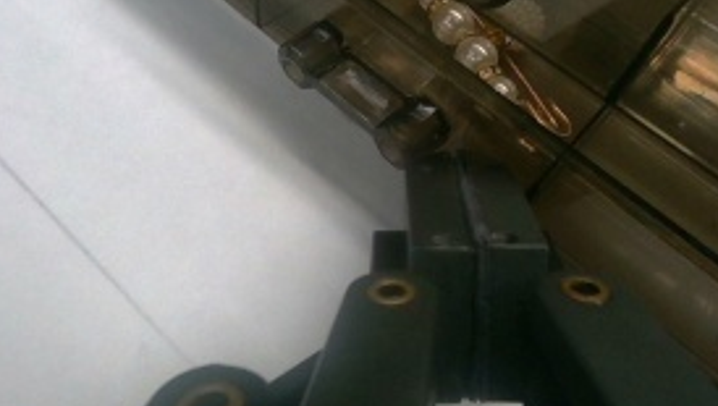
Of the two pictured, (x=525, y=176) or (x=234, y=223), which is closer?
(x=525, y=176)

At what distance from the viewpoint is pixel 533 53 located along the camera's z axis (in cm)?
8.6

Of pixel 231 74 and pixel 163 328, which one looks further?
pixel 231 74

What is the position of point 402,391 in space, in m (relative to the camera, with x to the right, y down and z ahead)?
(0.004, 0.018, 0.054)

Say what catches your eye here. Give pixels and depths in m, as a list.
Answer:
- box (687, 77): 0.069 m

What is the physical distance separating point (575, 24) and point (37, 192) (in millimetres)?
101

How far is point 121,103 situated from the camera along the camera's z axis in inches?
4.85

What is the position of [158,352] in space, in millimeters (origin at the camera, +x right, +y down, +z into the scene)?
(-34, 25, 101)

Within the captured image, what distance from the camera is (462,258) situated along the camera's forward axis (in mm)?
73

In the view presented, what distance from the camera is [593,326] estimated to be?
6.0 centimetres

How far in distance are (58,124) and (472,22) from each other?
0.088m

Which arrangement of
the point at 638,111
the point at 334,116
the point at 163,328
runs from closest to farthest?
the point at 638,111 → the point at 163,328 → the point at 334,116

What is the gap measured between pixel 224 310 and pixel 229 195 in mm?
23

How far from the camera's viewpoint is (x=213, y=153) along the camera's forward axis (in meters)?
0.119

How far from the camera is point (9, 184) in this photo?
113 millimetres

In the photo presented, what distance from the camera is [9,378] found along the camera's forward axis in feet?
0.320

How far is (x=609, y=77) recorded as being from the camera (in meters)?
0.082
